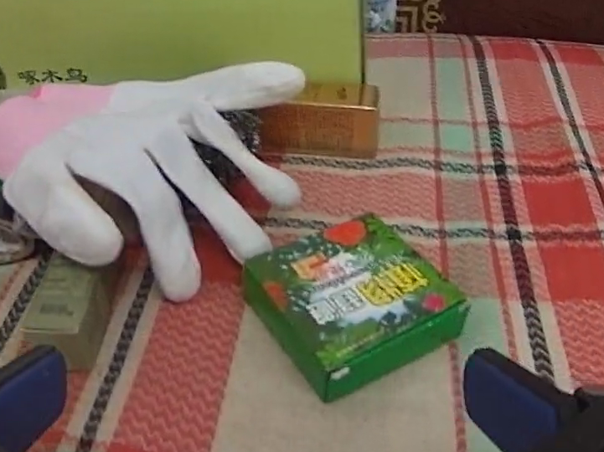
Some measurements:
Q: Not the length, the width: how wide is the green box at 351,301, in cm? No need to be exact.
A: 6 cm
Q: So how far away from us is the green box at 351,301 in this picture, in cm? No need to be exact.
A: 21 cm
